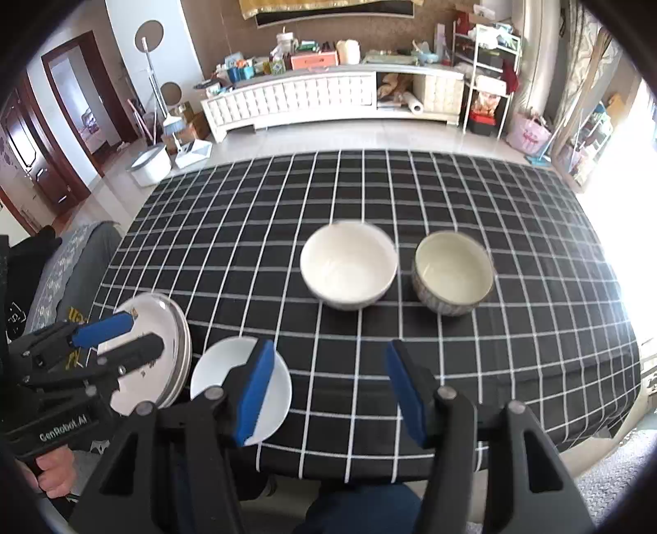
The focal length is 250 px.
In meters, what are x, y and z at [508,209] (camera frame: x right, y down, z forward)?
(0.336, -0.130, 0.373)

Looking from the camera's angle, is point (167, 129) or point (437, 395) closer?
point (437, 395)

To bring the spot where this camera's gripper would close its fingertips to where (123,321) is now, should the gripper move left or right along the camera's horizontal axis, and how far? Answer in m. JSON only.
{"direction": "left", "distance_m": 0.160}

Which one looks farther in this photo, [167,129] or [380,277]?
[167,129]

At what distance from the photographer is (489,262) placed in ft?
0.855

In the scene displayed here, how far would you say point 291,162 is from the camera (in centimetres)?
49.2

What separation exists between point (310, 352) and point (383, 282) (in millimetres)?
118

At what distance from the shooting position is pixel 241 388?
0.077 metres

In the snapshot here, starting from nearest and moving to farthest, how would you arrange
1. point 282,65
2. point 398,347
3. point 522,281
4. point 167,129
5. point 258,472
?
point 398,347 < point 258,472 < point 522,281 < point 282,65 < point 167,129

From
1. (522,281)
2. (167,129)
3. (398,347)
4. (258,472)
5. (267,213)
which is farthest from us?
(167,129)

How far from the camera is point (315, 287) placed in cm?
27.8

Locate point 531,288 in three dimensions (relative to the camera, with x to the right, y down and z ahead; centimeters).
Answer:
(30.5, 1.4, 29.1)

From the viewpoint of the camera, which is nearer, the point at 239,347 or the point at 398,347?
the point at 398,347

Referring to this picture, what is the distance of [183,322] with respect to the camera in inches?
10.98

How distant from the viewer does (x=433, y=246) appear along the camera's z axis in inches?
11.46

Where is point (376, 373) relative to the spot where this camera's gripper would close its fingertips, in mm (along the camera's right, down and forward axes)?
(51, 70, 137)

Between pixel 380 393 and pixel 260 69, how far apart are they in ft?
5.686

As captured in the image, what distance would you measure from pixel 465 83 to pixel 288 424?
6.044 feet

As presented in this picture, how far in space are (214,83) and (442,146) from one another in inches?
58.13

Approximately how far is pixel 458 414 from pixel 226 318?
1.040ft

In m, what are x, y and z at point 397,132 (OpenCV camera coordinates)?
(0.414, -0.904, 1.321)

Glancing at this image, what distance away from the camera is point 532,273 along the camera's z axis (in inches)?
11.93

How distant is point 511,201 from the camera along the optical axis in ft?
1.262

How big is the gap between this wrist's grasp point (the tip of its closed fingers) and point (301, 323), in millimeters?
184

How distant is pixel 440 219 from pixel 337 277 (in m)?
0.201

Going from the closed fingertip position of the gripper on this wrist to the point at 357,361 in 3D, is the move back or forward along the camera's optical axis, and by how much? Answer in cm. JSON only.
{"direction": "forward", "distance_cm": 14.7}

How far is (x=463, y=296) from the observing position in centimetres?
27.0
